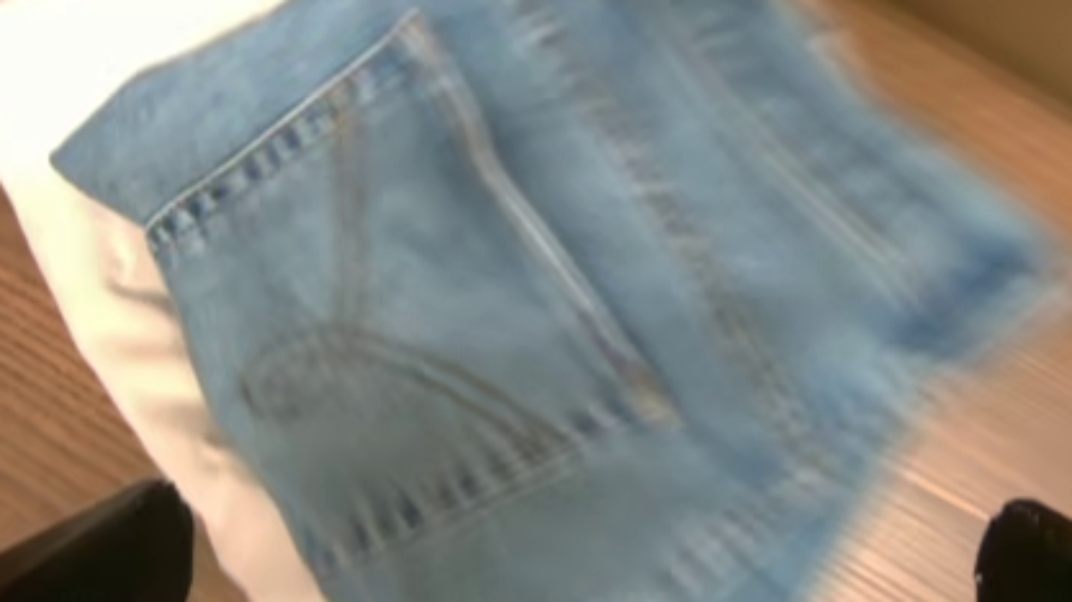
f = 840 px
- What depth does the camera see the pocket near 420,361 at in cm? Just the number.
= 24.5
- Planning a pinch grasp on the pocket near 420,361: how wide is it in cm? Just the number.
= 10.8
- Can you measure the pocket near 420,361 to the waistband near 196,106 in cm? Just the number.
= 10.2
